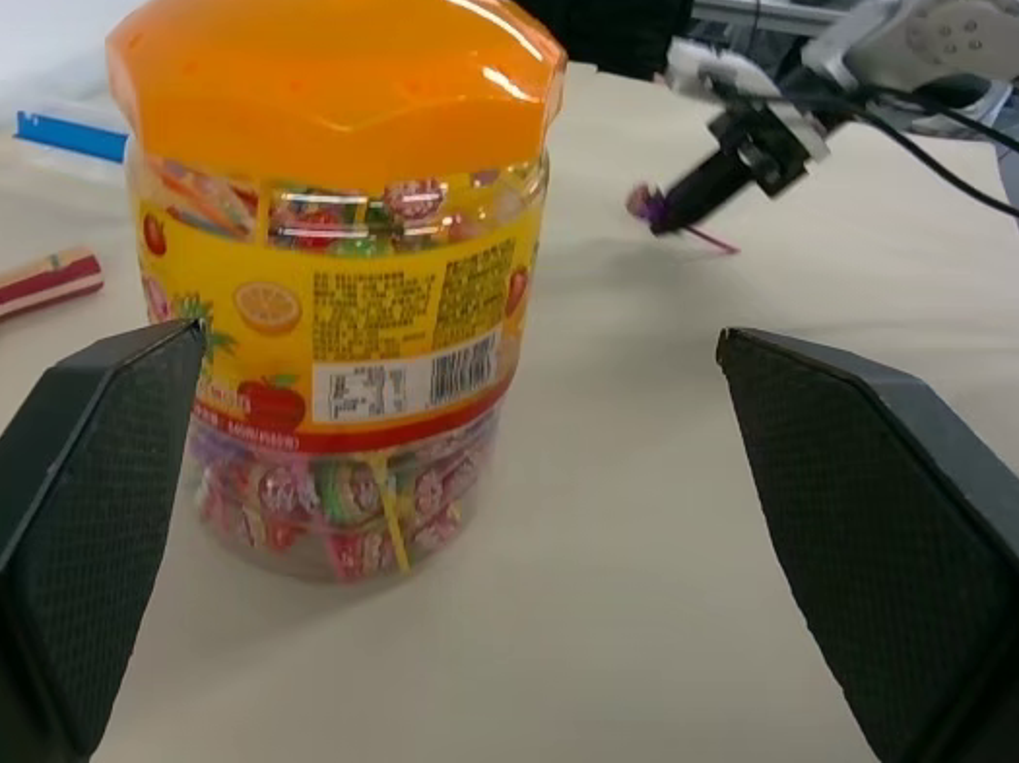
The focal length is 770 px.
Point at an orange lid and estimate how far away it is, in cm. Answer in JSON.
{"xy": [348, 68], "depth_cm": 18.1}
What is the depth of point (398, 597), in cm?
28.0
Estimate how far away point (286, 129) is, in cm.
17.7
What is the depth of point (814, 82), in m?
0.432
